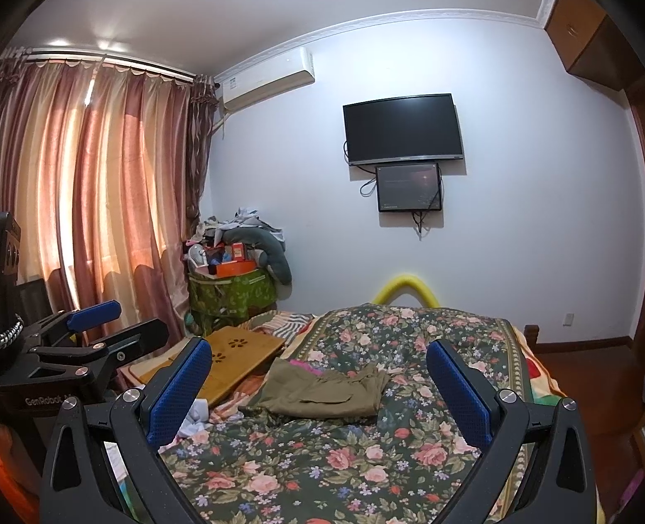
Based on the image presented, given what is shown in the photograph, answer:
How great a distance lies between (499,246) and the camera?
1.32 m

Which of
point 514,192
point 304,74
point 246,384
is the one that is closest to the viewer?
point 246,384

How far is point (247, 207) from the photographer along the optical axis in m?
2.05

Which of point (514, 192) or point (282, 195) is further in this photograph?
point (282, 195)

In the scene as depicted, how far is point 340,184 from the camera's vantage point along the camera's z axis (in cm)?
168.6

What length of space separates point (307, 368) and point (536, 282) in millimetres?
1535

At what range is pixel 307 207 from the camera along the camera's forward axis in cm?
182.0

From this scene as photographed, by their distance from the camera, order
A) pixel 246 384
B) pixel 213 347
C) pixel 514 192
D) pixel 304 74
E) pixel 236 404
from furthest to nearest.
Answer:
pixel 304 74
pixel 514 192
pixel 213 347
pixel 246 384
pixel 236 404

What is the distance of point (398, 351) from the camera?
0.77 metres

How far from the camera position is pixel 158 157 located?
1.61 m

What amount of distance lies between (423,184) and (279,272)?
45.91 inches

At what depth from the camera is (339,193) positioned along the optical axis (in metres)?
1.70

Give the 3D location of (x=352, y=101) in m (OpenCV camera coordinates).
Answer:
(0.211, -1.114, 1.526)

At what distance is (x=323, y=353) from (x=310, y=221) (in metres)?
1.20

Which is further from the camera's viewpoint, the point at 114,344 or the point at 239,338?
the point at 239,338

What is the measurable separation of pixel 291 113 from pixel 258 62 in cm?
65.9

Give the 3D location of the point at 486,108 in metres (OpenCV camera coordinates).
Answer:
(1.044, -0.987, 1.166)

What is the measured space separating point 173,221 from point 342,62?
179.0cm

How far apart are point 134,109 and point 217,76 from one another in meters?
0.93

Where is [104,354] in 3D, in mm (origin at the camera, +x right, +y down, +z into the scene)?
(-107, 45, 86)

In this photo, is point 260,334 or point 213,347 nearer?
point 213,347

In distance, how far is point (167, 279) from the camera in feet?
5.55

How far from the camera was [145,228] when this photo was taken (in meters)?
1.51
